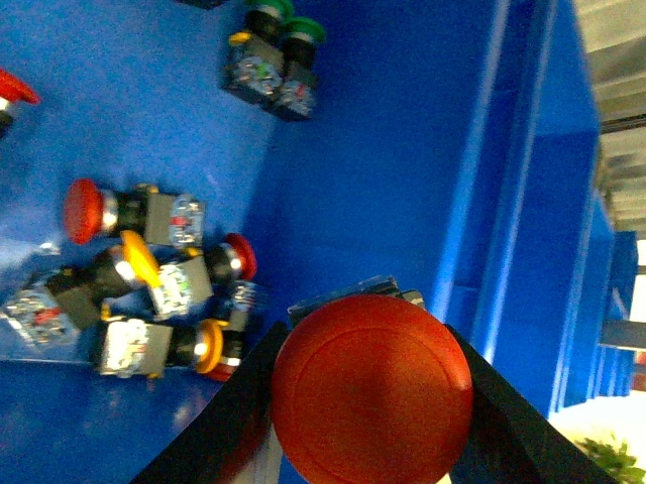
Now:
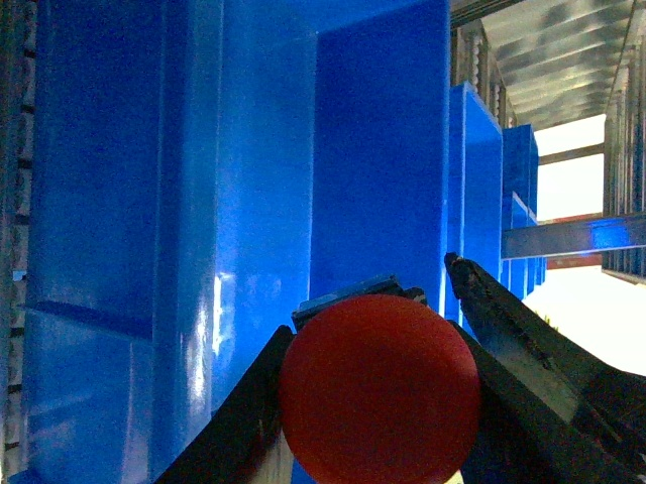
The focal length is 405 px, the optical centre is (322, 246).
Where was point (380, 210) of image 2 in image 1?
[523, 271]
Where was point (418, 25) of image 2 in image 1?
[572, 151]
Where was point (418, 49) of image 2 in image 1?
[570, 166]
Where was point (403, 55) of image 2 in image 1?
[558, 169]
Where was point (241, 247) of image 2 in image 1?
hidden
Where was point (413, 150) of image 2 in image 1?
[556, 233]
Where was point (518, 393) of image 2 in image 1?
on the gripper
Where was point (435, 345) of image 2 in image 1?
on the gripper
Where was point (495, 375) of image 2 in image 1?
on the gripper
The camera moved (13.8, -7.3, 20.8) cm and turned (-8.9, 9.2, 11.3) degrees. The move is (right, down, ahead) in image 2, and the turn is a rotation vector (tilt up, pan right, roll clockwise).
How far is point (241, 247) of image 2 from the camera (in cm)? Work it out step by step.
Same point in image 1: hidden, so can't triangulate
Depth by eye ≈ 38.1 cm
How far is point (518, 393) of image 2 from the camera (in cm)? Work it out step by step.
Same point in image 1: it moves with the camera, so can't triangulate
Depth by eye ≈ 7.0 cm
